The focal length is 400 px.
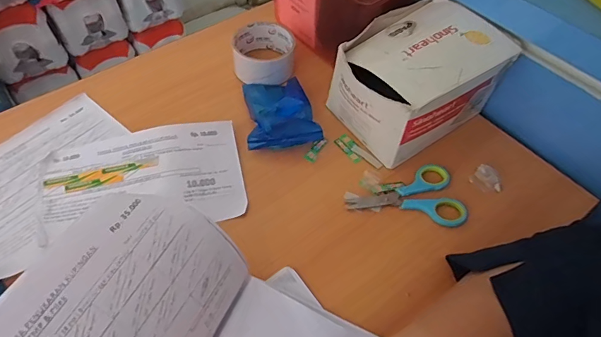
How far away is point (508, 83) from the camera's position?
476mm

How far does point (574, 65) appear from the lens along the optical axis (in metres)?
0.412

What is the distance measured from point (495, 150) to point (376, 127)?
0.161 m

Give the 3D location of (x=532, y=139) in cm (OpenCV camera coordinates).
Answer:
(27.7, -3.6, 50.6)

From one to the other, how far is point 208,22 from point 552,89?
1.656 meters

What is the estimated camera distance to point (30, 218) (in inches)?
15.45

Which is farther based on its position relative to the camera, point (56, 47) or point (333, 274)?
point (56, 47)

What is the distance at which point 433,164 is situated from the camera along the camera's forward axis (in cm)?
46.0

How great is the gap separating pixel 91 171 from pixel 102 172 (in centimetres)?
1.2

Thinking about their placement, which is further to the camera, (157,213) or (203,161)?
(203,161)

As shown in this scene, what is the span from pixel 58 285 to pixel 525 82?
48.6 cm

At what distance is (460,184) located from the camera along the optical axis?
1.490ft

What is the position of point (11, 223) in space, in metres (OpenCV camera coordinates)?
(-0.291, 0.055, 0.389)

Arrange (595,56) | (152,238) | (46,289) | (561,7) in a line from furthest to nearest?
(561,7)
(595,56)
(152,238)
(46,289)

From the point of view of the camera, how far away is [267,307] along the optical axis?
0.352 meters

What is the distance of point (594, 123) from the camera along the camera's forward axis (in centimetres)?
44.0

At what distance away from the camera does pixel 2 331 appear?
0.741 feet

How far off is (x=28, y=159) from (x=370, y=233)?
38.3cm

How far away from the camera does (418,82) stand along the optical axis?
394 mm

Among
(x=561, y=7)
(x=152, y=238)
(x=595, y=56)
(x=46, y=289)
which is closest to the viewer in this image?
(x=46, y=289)

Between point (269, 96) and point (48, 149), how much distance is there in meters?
0.263

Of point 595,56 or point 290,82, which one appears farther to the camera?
point 290,82

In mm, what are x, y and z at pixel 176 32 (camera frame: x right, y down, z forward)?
(-464, -508, 1428)
